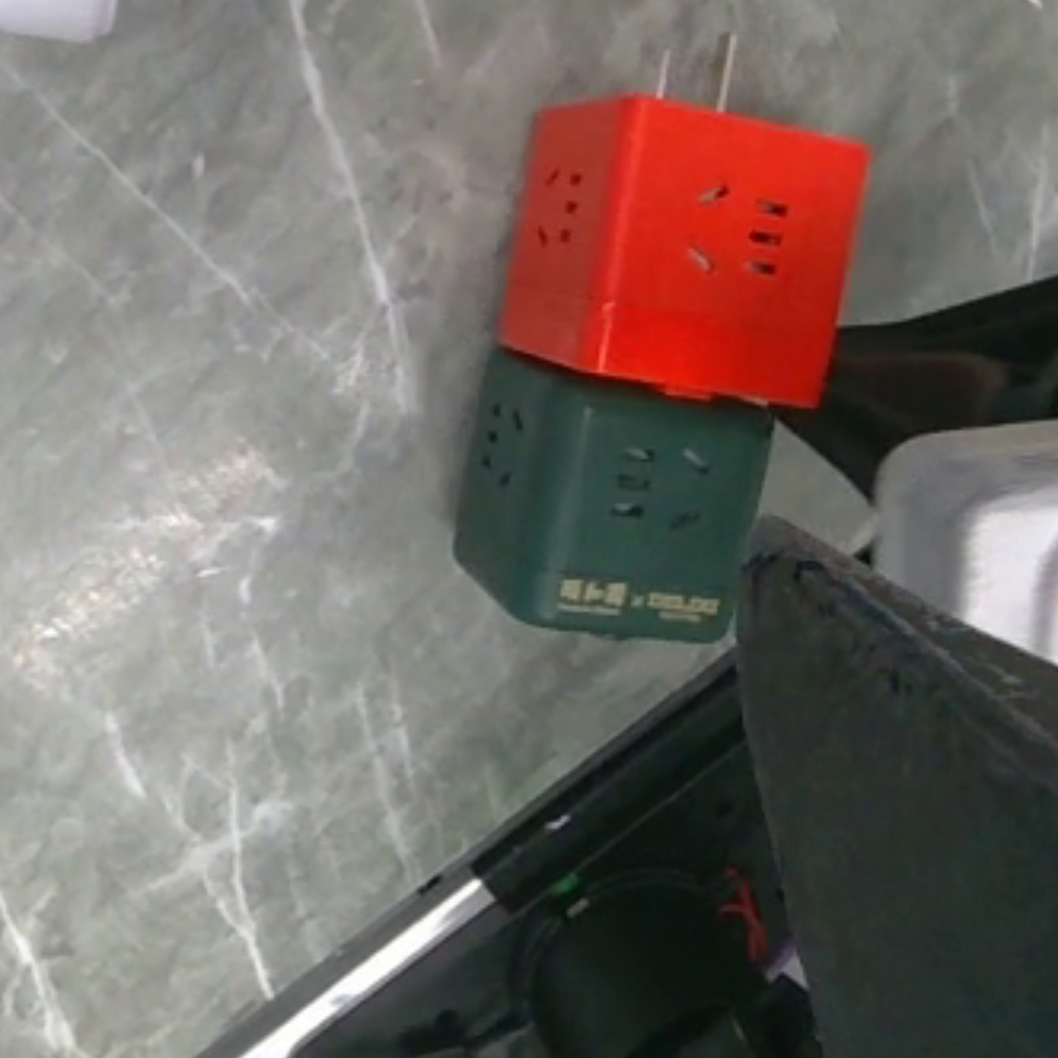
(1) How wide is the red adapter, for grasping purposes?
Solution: 8 cm
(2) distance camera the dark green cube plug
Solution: 30 cm
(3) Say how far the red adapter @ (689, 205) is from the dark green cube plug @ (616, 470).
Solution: 6 cm
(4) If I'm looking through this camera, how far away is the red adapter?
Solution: 29 cm
